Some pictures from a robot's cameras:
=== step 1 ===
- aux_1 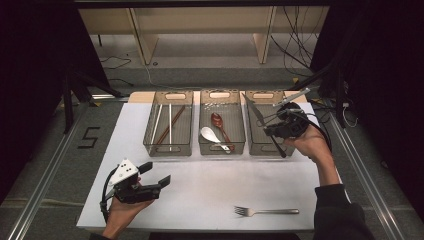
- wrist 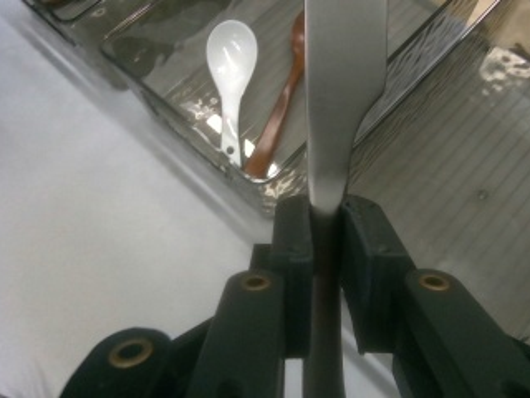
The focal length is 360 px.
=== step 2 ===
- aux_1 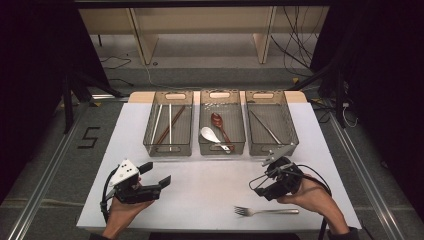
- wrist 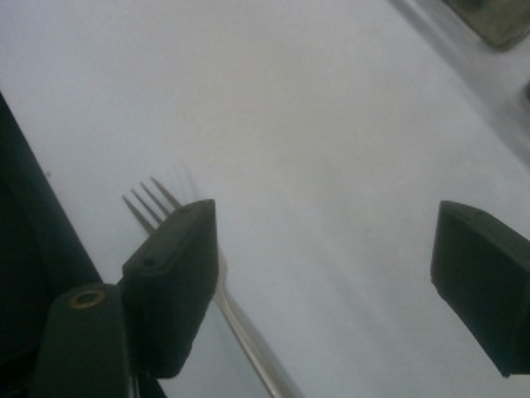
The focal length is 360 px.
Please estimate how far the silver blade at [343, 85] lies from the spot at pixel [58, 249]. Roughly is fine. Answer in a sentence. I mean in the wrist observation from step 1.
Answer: The straight-line distance between the silver blade at [343, 85] and the spot at pixel [58, 249] is 271 mm.
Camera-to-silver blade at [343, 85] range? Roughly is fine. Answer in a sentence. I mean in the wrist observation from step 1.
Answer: In camera coordinates, the silver blade at [343, 85] has a depth of 79 mm.
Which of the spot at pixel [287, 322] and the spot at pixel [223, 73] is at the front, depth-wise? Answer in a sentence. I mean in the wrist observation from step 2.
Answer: Between the spot at pixel [223, 73] and the spot at pixel [287, 322], the nearer to the camera turns out to be the spot at pixel [287, 322].
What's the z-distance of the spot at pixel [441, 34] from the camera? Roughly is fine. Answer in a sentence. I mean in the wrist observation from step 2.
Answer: Looking through the camera, the spot at pixel [441, 34] is about 200 mm away.
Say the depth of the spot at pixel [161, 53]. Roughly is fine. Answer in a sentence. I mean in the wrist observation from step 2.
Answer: In camera coordinates, the spot at pixel [161, 53] has a depth of 221 mm.
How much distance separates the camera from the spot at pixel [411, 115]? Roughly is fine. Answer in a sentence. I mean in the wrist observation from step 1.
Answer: The spot at pixel [411, 115] appears at a camera distance of 267 mm.
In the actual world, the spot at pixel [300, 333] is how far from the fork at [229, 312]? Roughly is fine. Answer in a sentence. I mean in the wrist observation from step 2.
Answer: The straight-line distance between the spot at pixel [300, 333] and the fork at [229, 312] is 38 mm.
